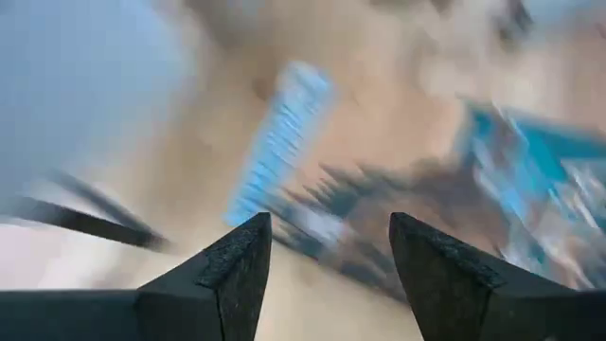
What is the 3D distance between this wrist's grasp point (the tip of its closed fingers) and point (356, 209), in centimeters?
14.4

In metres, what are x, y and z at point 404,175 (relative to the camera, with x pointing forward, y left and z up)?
(0.257, -0.083, -0.002)

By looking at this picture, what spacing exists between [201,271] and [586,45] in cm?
39.0

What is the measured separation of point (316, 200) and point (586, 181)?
0.191m

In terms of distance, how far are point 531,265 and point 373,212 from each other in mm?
108

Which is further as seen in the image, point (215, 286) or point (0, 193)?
point (0, 193)

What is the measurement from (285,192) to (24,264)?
0.232m

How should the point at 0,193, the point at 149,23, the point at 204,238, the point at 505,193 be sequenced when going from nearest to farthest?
the point at 505,193 < the point at 204,238 < the point at 0,193 < the point at 149,23

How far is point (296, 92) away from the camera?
298 millimetres

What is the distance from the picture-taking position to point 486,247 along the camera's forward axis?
0.201 meters

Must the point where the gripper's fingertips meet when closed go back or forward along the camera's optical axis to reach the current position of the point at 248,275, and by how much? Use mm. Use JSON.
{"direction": "back", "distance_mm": 32}

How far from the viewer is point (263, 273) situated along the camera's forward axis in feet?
0.305

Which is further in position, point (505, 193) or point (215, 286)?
point (505, 193)

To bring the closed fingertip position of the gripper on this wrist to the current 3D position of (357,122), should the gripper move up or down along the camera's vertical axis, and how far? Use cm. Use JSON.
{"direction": "up", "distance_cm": 6.6}

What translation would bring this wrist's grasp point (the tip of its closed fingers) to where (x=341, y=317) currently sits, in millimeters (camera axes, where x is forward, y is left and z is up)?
(114, -16, -86)

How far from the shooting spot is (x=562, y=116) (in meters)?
0.263

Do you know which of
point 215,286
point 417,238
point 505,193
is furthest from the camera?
point 505,193

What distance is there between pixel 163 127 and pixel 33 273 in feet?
0.536

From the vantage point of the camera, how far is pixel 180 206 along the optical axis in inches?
10.47

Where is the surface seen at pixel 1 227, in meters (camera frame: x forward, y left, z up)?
(0.274, 0.274, -0.049)

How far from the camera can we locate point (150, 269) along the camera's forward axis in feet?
0.815

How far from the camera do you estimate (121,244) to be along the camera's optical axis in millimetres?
258

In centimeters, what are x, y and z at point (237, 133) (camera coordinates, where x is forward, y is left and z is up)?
(28.8, 6.4, 3.8)

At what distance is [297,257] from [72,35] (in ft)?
1.211

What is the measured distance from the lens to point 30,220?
0.900 feet

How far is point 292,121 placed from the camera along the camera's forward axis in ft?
0.938

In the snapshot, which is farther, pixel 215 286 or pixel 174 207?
pixel 174 207
